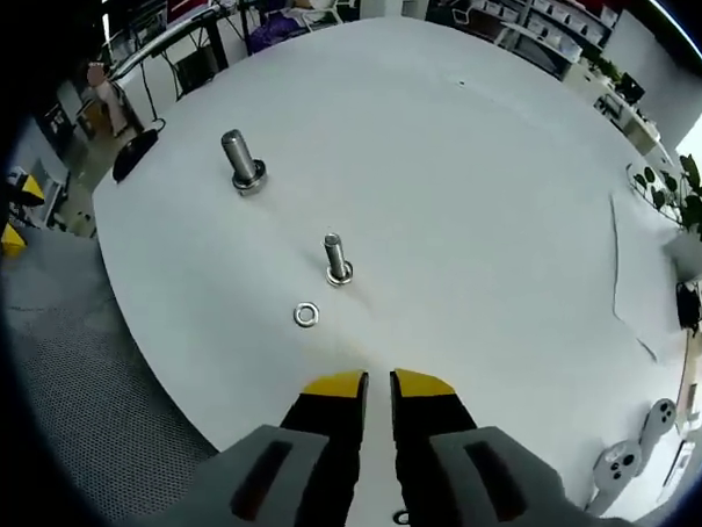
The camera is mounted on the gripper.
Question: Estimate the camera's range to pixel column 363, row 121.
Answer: Somewhere near 25.9 centimetres.

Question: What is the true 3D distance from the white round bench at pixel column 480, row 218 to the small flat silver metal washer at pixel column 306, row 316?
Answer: Straight line: 17.6 centimetres.

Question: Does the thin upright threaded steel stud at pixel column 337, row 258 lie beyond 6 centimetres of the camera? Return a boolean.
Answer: True

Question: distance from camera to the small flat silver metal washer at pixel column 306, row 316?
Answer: Roughly 17.6 centimetres.

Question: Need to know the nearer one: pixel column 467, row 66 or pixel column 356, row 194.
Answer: Pixel column 356, row 194 is nearer the lens.

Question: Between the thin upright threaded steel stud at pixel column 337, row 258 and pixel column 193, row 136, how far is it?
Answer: Best guess: 32.3 centimetres.

